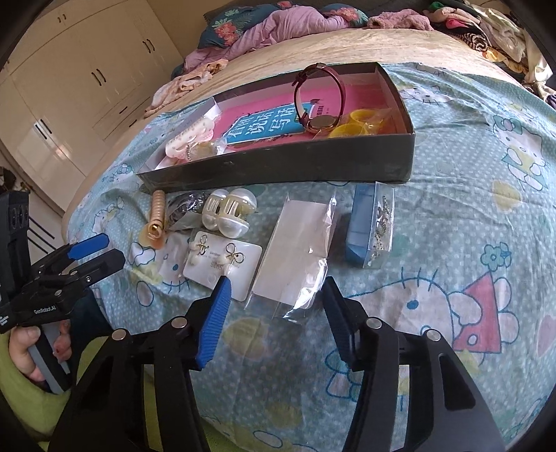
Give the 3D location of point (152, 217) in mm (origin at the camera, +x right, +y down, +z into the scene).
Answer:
(-139, -12, 210)

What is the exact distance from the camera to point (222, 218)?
0.480 feet

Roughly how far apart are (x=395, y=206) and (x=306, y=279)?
0.269 feet

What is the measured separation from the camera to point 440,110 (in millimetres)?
166

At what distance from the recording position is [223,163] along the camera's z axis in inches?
6.83

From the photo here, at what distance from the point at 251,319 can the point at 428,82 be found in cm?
39.1

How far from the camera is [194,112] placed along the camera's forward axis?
0.311 metres

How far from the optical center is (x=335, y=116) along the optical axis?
0.674 ft

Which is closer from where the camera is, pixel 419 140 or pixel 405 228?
pixel 405 228

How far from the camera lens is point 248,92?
32.2 centimetres

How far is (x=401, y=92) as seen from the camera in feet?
0.690

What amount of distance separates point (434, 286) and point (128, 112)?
2.640 meters

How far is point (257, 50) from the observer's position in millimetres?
1041

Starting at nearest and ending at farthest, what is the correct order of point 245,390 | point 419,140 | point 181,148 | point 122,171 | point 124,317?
point 245,390 < point 419,140 < point 124,317 < point 181,148 < point 122,171

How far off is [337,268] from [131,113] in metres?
2.586

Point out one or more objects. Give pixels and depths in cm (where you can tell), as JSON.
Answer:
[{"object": "clear sleeve", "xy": [295, 250]}, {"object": "blue packet", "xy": [370, 226], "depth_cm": 10.7}, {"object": "earring card", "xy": [222, 261], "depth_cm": 14.5}]

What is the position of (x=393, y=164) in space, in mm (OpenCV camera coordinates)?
(82, -45, 129)
